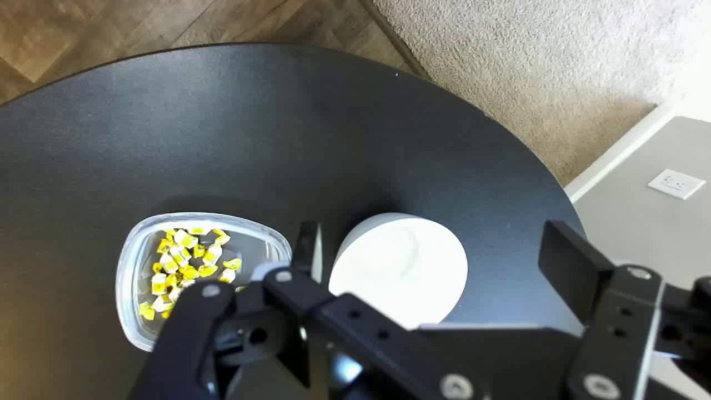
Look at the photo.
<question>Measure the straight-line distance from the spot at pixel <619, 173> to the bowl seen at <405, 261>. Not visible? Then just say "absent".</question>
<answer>95.9 centimetres</answer>
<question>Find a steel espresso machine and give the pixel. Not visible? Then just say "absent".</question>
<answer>absent</answer>
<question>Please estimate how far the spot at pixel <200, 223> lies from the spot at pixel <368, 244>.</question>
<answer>19.7 centimetres</answer>
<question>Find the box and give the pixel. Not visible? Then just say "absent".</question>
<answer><126, 288></answer>
